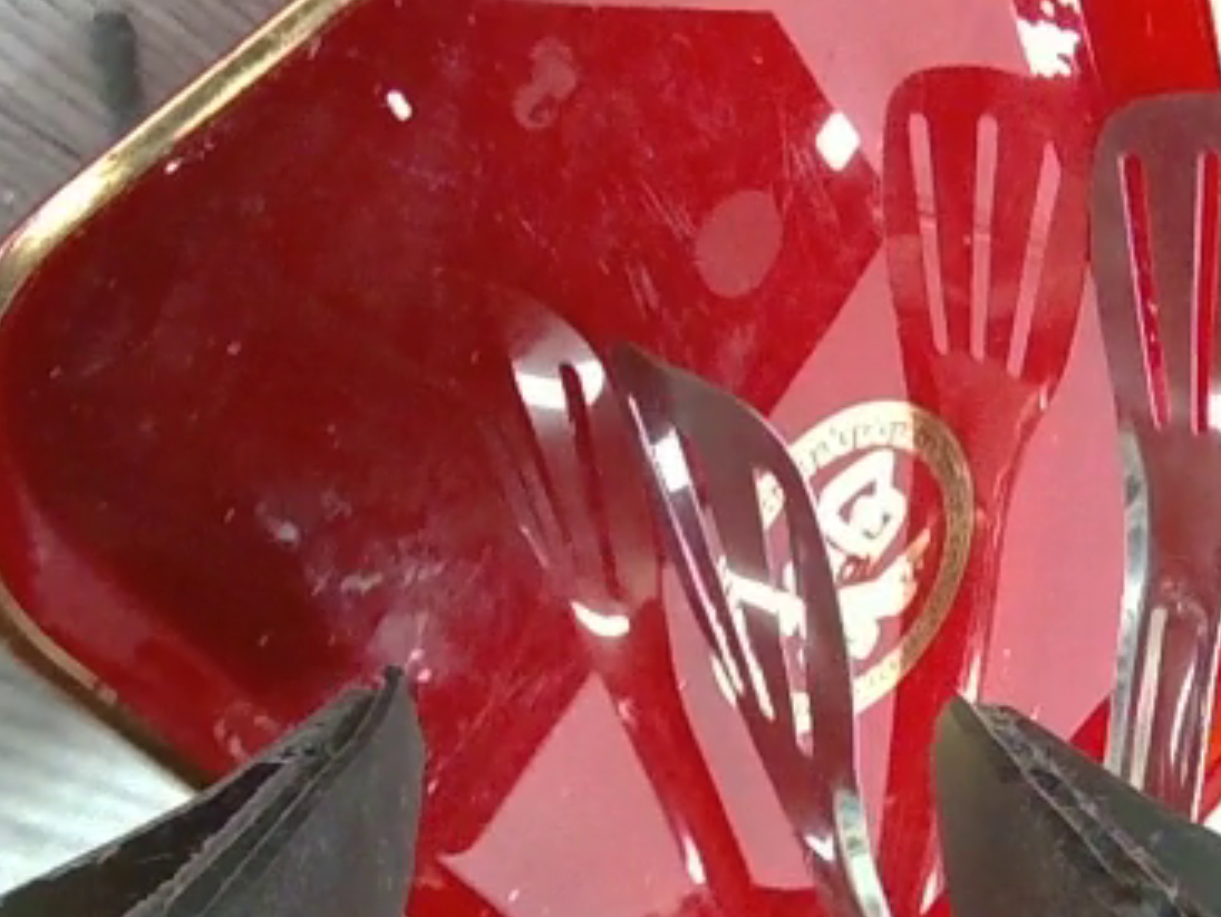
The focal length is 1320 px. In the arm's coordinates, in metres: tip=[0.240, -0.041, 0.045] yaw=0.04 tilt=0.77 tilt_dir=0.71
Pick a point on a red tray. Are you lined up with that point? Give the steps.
Red tray: pixel (593, 88)
Where the gripper would land, going straight down: (523, 611)
Offset right in the image ≈ 0.012 m
Offset up in the image ≈ 0.066 m
Image right, in the arm's axes = (cos(yaw), sin(yaw)) = (cos(0.04), sin(0.04)) = (0.999, 0.040)
Image up, in the arm's axes = (-sin(yaw), cos(yaw)) = (-0.040, 0.999)
Move = offset right × image right + offset up × image up = 0.012 × (0.999, 0.040) + 0.066 × (-0.040, 0.999) = (0.009, 0.066) m
Target = tip + move = (0.240, -0.041) + (0.009, 0.066) = (0.249, 0.025) m
Length of the move = √(0.009² + 0.066²) = 0.067 m
Lined up (within 0.02 m)? 0.067 ≥ 0.02, so no
